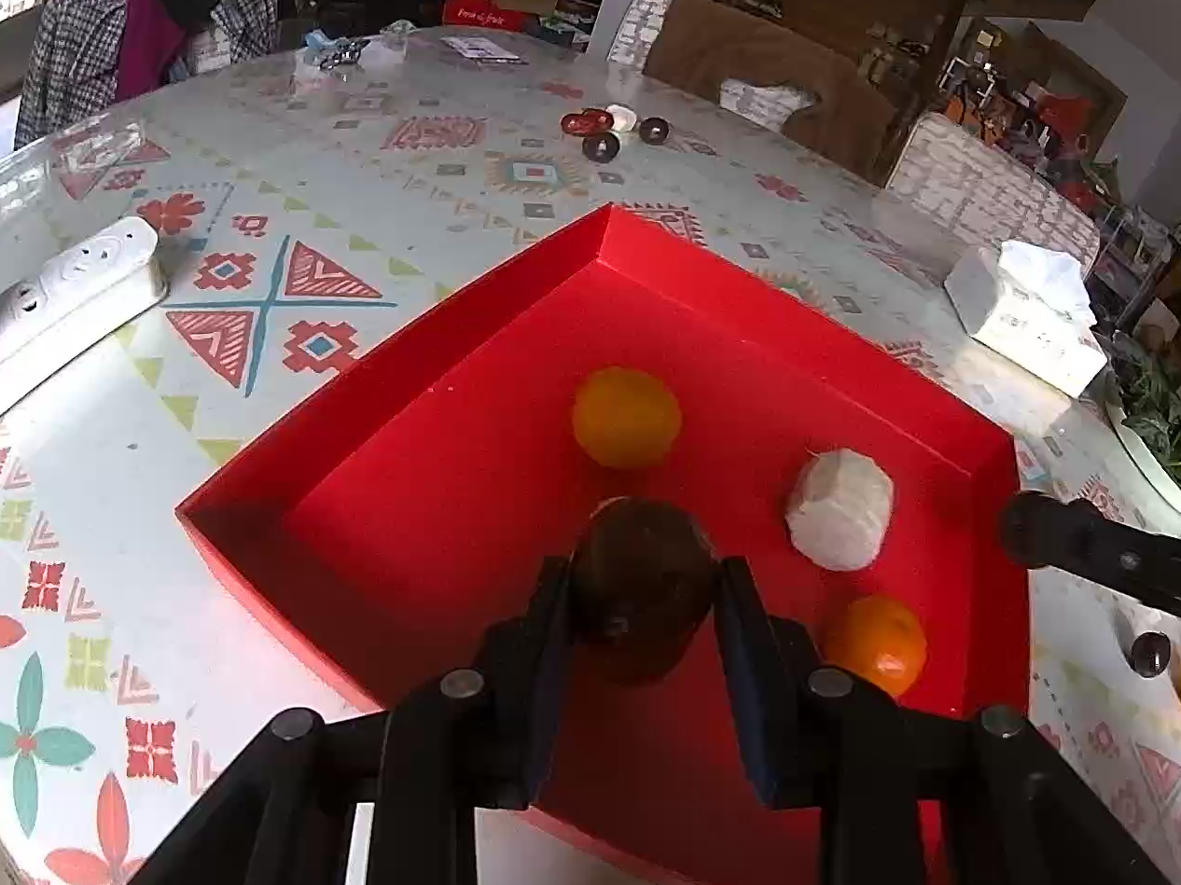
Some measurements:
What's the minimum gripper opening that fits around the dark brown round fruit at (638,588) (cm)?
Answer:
approx. 2.8 cm
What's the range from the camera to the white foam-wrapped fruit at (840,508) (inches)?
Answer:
approx. 7.1 in
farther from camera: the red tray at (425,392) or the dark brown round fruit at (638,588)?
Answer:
the red tray
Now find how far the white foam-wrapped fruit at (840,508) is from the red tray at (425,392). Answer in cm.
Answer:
approx. 14.9 cm
